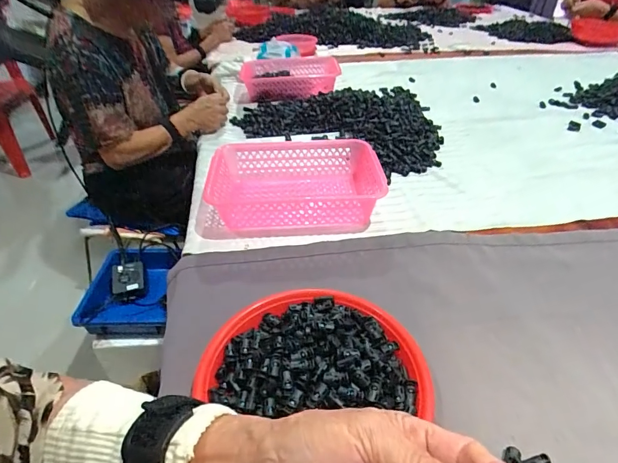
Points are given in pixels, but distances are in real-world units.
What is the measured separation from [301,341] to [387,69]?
1.228m

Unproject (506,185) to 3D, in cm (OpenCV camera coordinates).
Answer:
(40.6, -9.5, 80.2)

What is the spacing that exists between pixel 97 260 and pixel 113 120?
43.2 cm

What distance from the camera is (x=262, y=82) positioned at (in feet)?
3.936

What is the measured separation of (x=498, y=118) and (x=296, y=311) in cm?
88.5

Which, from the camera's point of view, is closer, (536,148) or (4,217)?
(536,148)

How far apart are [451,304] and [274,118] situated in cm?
71.6

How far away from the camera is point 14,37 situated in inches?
52.07

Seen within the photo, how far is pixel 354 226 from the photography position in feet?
2.282

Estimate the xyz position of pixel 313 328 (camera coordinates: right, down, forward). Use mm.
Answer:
(5, 120, 482)

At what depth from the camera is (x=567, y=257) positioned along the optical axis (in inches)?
24.40

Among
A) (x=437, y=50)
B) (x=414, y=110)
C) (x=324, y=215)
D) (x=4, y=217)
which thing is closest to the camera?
(x=324, y=215)

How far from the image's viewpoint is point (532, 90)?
119.9 cm

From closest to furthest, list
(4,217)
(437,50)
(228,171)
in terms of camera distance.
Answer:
(228,171) < (437,50) < (4,217)

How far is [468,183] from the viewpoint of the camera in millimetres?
809

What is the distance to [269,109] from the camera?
3.691ft

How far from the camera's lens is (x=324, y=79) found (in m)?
1.180

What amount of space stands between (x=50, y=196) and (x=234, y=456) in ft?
6.898

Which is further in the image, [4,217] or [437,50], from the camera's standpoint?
[4,217]

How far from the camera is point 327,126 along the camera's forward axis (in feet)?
3.384

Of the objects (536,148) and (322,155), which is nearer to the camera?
(322,155)

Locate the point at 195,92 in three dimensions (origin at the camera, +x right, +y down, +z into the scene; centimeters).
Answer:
(-32.8, -40.2, 112.6)

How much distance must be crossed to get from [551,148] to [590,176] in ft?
0.459
